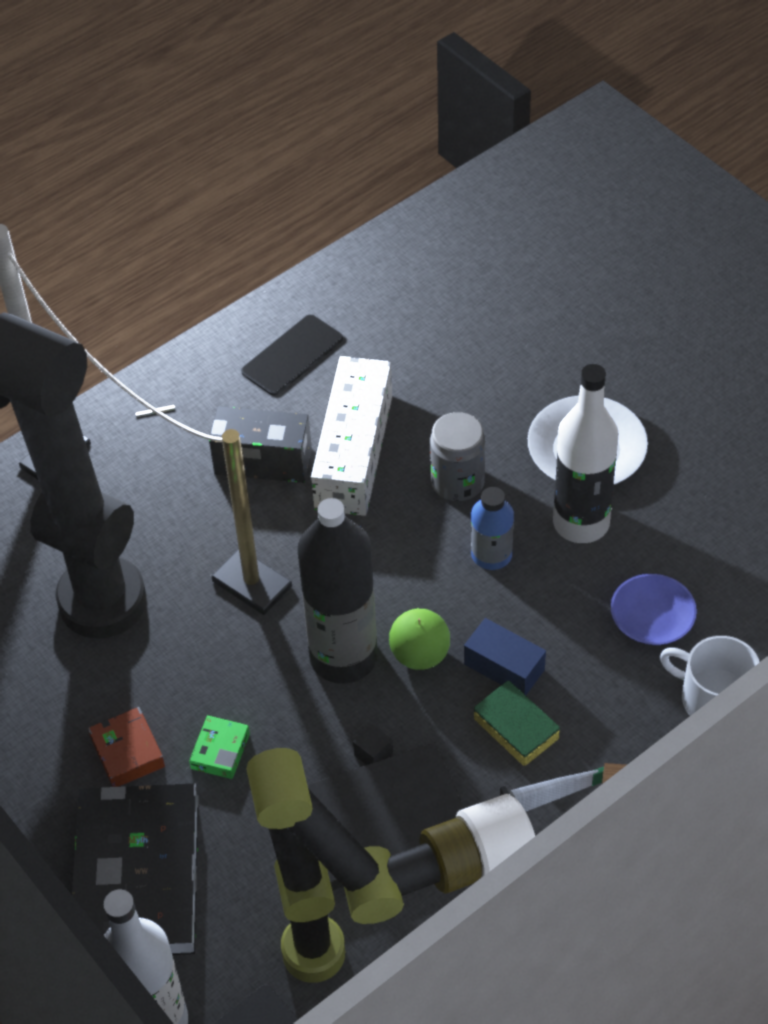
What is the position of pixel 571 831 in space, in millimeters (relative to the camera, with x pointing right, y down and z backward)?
(163, 277, -1726)

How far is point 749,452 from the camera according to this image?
8.945ft

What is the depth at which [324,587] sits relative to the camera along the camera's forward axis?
235.5 cm

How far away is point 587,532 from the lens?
262.4 cm

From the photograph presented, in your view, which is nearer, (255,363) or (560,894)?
(560,894)

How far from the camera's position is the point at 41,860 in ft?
5.920

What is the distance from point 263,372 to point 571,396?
43.8 cm

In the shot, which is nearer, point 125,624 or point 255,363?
point 125,624

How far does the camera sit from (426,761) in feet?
7.957

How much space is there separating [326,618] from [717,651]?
19.42 inches

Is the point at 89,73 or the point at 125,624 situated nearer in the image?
the point at 125,624

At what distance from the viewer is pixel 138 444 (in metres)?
2.768

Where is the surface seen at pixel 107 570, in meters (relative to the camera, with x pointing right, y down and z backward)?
(-0.348, 0.074, -2.507)

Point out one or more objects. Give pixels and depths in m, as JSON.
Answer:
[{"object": "bowl", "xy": [653, 609], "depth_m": 2.572}]

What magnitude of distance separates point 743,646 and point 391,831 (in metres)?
0.492

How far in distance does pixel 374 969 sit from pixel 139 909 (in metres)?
0.716

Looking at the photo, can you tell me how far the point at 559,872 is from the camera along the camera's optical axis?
176.4cm

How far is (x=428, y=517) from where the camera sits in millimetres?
2677
